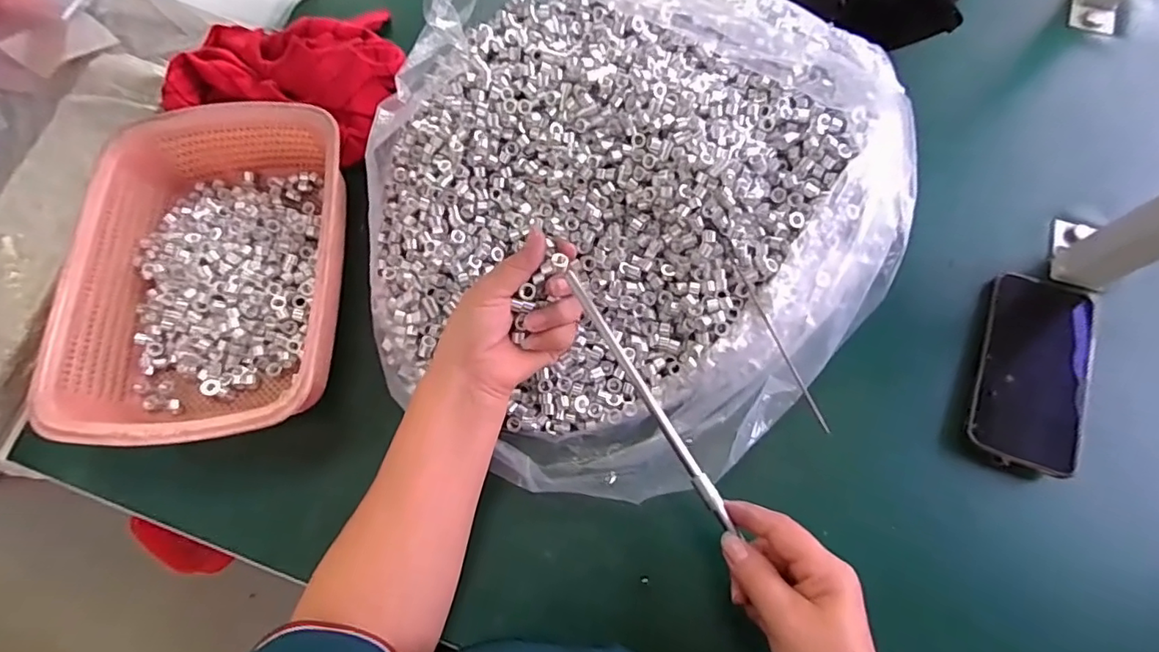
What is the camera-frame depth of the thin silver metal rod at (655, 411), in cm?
37.8
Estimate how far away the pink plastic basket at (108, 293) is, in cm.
47.8
